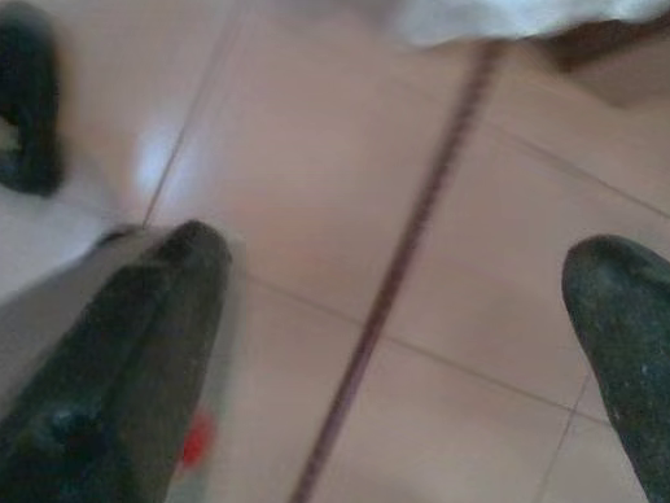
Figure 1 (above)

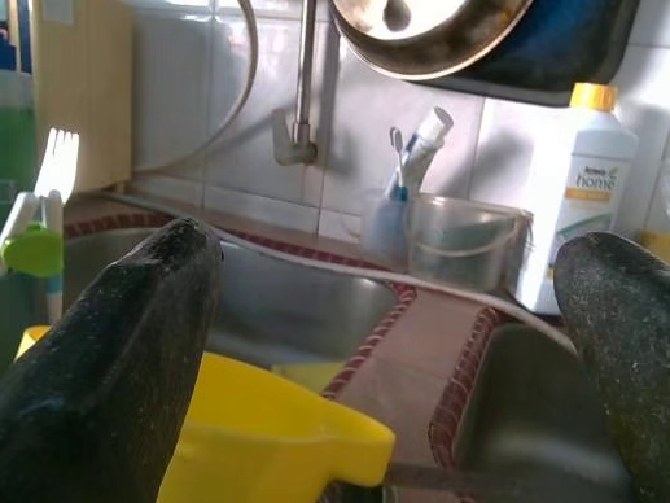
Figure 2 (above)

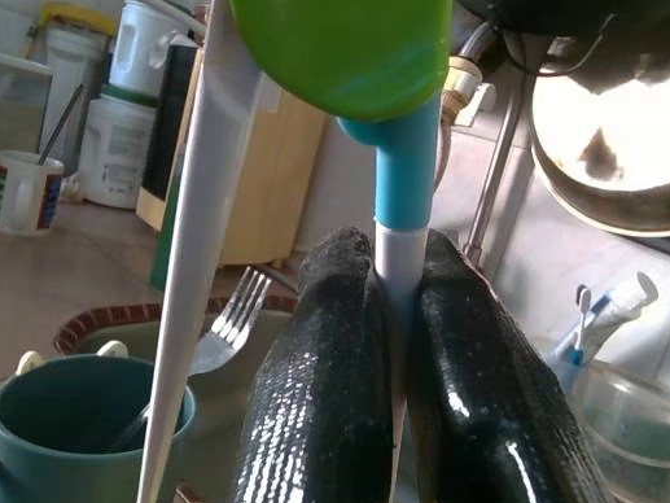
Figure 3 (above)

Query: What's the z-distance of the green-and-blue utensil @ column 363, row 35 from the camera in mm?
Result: 57
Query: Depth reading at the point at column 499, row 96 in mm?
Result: 607
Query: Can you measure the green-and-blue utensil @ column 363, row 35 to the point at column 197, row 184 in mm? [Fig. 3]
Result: 31
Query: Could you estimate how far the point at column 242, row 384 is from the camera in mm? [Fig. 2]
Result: 262
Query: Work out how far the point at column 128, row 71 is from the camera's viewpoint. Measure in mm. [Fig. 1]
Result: 592
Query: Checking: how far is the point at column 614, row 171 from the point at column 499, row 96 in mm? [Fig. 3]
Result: 184
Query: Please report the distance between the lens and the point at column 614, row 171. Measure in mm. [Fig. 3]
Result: 475
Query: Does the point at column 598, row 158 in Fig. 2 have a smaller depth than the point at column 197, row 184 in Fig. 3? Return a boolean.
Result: false
